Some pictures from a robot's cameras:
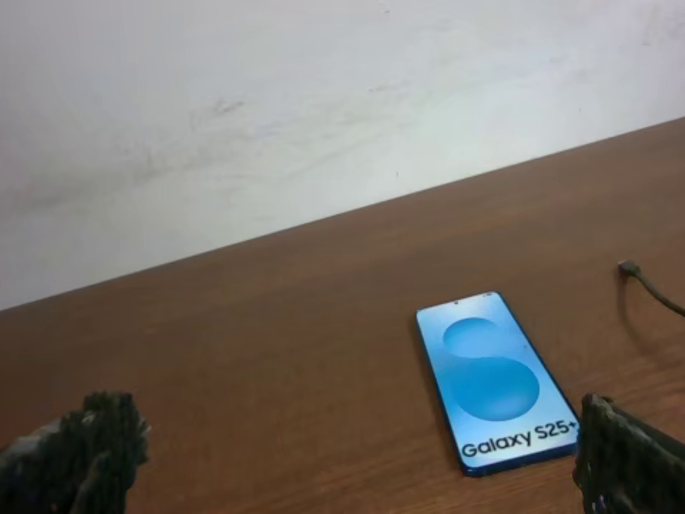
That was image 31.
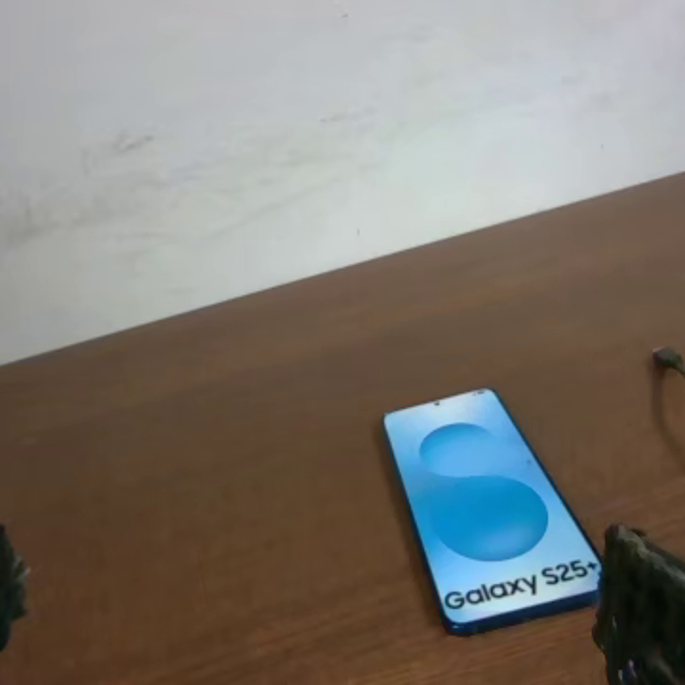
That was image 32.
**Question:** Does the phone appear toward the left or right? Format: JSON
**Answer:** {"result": "right"}

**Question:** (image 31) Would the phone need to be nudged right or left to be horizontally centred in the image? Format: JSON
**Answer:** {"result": "left"}

